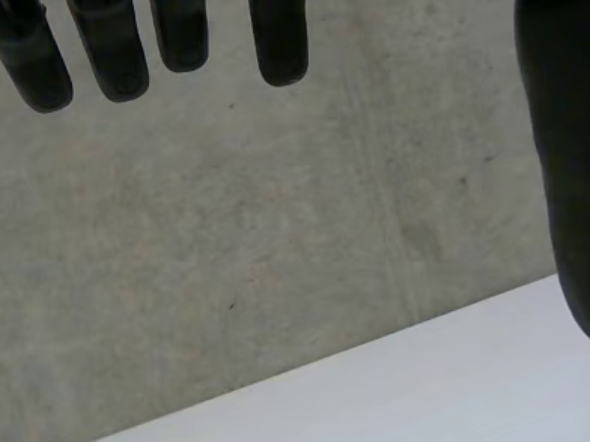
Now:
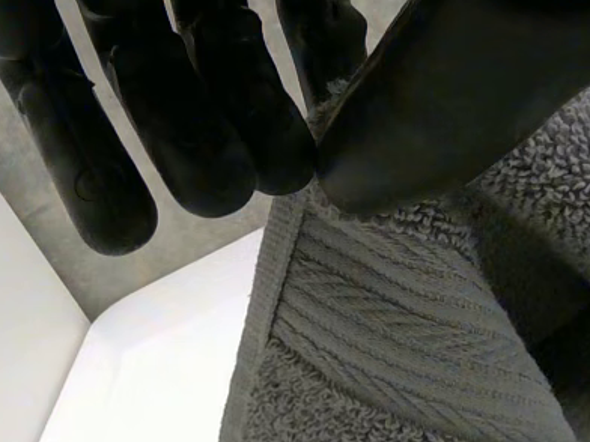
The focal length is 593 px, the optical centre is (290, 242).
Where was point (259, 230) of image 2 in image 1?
[159, 420]
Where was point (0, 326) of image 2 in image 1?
out of view
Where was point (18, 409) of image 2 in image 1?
out of view
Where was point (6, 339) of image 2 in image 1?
out of view
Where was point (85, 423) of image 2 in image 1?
out of view
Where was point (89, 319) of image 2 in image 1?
out of view
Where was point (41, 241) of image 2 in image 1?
out of view
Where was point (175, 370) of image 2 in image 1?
out of view
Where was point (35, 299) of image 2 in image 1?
out of view
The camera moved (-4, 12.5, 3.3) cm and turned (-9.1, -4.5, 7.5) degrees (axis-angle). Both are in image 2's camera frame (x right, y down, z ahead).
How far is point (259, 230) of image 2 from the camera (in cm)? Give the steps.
In image 1: (159, 420)
Lens distortion: small
Without the rotation = (159, 420) rotated by (9.1, 4.5, -7.5) degrees = (228, 332)
Disparity in y = 332 - 230 = 102 px
Pixels from centre = 332 - 242 = 90 px
Depth = (focal length * move down - pixels from centre * move ahead) / disparity = (593 * 12.5 - 90 * 3.3) / 102 = (7412.5 - 297) / 102 = 7115.5 / 102 = 69.8 cm
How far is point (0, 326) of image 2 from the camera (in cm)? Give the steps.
In image 1: out of view, so can't triangulate
Depth by eye ~ 51.8 cm
